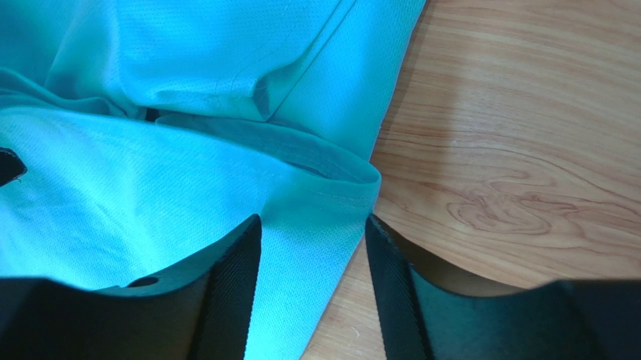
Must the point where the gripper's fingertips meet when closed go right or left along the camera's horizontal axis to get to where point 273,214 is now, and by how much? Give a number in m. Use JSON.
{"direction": "left", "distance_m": 0.020}

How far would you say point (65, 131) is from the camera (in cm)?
16.2

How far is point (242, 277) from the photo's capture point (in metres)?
0.11

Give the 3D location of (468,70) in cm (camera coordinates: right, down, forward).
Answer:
(6.2, -4.4, 13.0)

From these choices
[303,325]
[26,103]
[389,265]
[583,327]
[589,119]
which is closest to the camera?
[583,327]

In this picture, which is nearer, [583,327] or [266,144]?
[583,327]

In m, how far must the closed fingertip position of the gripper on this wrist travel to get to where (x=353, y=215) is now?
0.02

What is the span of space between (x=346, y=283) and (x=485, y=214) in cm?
8.5

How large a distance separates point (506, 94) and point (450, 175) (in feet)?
0.13

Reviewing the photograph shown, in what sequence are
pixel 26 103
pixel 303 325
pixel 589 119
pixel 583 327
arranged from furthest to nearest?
pixel 303 325
pixel 26 103
pixel 589 119
pixel 583 327

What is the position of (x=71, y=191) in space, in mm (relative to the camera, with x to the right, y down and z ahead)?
(-140, 7, 183)

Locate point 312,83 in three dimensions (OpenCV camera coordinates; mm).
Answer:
(-2, -42, 142)

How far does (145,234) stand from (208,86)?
10.1 centimetres

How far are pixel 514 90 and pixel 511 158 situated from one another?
0.03 meters

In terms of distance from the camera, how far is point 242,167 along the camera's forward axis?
5.85 inches

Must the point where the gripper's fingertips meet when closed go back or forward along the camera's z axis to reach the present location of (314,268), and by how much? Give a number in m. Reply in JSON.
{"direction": "forward", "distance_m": 0.022}

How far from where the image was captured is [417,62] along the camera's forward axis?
133 mm

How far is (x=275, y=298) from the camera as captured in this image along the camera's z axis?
18.5 cm

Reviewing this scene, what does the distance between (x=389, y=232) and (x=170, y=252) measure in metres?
0.13

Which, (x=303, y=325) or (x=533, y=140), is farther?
(x=303, y=325)

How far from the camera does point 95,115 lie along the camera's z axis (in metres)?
0.15

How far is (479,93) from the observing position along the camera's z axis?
0.13 m

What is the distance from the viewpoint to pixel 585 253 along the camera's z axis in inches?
5.81

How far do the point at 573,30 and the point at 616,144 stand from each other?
49 mm

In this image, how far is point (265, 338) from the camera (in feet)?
0.66

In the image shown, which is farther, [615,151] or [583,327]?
[615,151]

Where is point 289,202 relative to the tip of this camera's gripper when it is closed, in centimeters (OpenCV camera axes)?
(-1.2, -0.6, 0.1)
